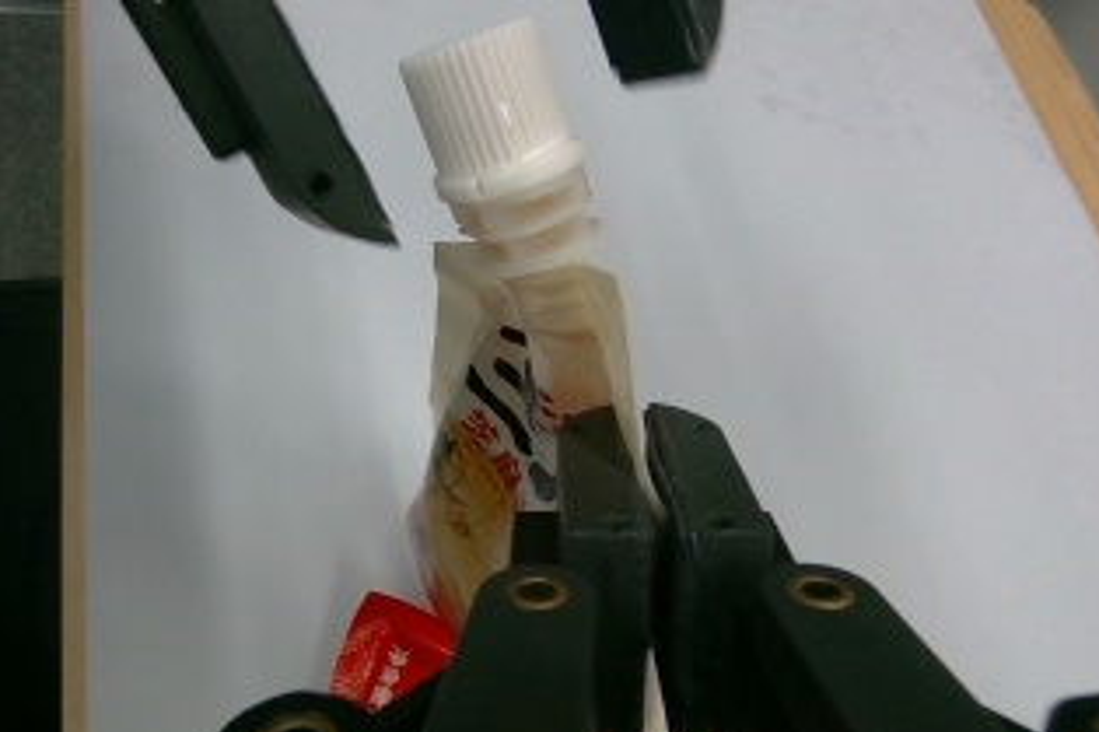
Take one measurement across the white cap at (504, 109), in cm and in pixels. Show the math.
True size ≈ 1.6 cm
Edge pixels: (429, 135), (555, 93)
Apparent size = √((555 - 429)² + (135 - 93)²) = 133 px
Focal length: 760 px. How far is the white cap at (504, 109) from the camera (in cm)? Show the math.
Distance = focal length × true size / apparent size = 760 × 1.6 / 133 = 9.1 cm
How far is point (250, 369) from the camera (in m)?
0.28
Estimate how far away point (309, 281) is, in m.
0.29
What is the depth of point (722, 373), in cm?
32.4
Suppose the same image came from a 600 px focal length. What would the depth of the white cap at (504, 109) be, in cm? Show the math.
Distance = focal length × true size / apparent size = 600 × 1.6 / 133 = 7.2 cm
